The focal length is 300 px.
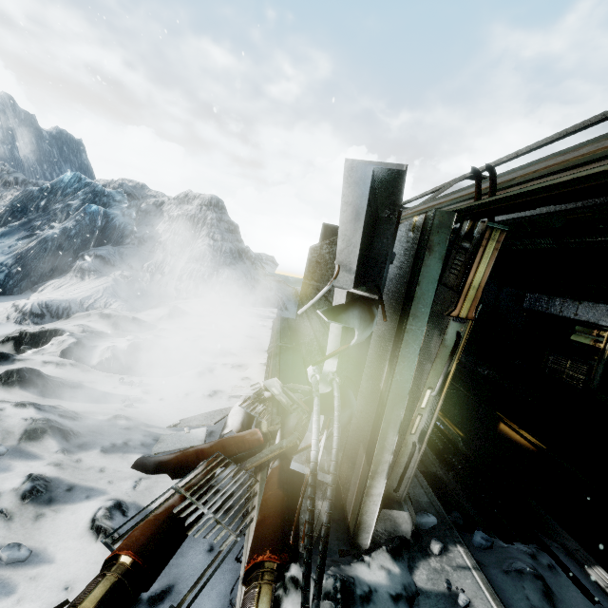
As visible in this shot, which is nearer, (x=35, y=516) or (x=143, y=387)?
(x=35, y=516)

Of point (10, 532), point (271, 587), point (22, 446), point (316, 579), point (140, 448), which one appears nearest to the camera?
point (316, 579)

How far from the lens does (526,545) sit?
3.40 meters

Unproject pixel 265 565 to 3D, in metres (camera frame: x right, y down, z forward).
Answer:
(-0.25, 1.73, 2.01)

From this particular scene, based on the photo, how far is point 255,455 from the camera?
11.5 feet

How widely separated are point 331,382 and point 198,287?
37.6 feet

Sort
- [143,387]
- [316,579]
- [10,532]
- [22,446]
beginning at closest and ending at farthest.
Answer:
[316,579] → [10,532] → [22,446] → [143,387]

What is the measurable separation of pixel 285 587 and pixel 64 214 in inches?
661

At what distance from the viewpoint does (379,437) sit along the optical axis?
2.31 metres

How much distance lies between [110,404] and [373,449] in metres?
3.85

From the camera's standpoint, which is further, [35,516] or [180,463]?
[180,463]

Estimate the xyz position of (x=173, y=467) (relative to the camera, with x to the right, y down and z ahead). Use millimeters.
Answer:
(-1327, 1665, 3088)

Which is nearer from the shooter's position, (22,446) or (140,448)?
(22,446)

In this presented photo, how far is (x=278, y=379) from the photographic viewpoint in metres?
5.50

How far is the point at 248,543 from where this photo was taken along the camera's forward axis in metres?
2.43

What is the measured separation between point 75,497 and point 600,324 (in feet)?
39.9

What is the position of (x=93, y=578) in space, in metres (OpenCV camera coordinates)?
(-1.42, 1.86, 2.06)

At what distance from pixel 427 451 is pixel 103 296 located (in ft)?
35.3

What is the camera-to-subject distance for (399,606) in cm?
206

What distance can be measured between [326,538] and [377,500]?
851 mm

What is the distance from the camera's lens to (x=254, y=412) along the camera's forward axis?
13.8ft

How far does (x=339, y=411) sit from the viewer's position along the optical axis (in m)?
2.03

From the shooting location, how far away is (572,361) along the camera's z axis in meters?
9.48
